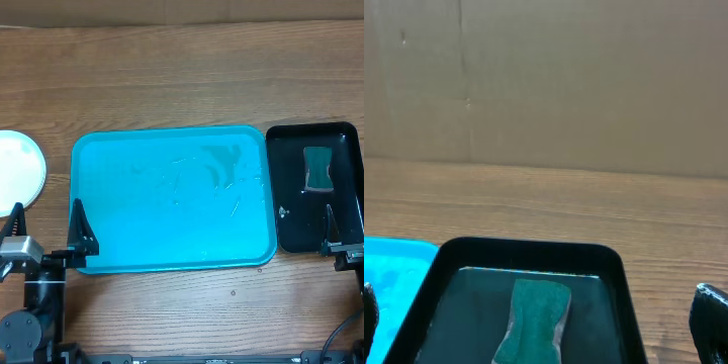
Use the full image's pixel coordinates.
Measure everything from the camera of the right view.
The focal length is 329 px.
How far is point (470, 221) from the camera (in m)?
0.463
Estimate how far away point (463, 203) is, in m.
0.507
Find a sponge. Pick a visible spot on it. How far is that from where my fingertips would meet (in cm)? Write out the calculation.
Where the fingertips would meet: pixel (531, 301), depth ≈ 9.5 cm
Sponge: pixel (535, 318), depth ≈ 27.4 cm
Forward = object depth - fingertip depth = 27.4 - 9.5 = 17.9 cm
Right of the fingertips ≈ 0.3 cm
Down from the fingertips ≈ 8.1 cm
Distance = √(forward² + right² + down²) = √(17.9² + 0.3² + 8.1²) = 19.6 cm
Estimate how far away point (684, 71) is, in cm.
54.3
